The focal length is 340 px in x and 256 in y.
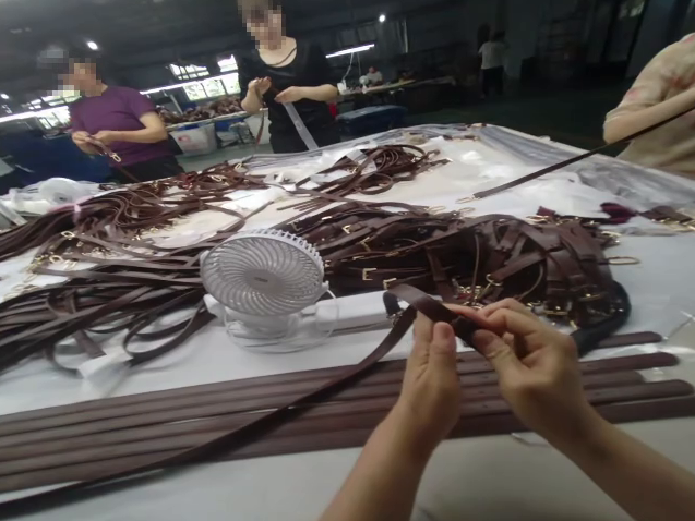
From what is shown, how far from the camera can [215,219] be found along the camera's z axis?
1072 millimetres

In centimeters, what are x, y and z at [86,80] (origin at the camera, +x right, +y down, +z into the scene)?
(-123.4, -113.6, 157.4)

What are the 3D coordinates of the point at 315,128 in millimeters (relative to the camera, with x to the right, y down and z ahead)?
(-171, -931, 1801)

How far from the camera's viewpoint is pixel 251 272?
1.483ft

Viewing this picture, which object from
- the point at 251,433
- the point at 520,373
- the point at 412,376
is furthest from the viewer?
the point at 251,433

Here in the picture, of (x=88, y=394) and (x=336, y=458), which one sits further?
(x=88, y=394)

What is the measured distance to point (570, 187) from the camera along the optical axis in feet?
2.664

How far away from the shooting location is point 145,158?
1.955 metres

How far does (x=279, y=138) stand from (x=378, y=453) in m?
1.942

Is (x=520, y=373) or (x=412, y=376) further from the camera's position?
(x=412, y=376)

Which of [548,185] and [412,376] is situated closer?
[412,376]

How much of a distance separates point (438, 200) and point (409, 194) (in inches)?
3.74

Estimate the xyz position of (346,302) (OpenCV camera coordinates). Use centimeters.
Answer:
(-0.3, 8.5, 52.0)

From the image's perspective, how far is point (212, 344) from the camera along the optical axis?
20.91 inches

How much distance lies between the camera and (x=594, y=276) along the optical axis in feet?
1.535

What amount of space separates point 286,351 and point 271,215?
0.656m

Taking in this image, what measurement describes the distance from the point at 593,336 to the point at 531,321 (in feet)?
0.748

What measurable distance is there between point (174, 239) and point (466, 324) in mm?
902

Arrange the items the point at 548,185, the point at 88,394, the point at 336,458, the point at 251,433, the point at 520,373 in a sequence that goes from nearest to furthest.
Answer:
the point at 520,373
the point at 336,458
the point at 251,433
the point at 88,394
the point at 548,185

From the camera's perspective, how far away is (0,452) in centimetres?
40.7

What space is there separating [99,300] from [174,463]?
1.438ft

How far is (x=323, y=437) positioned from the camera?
0.359 m

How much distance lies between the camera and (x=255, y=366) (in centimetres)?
48.4
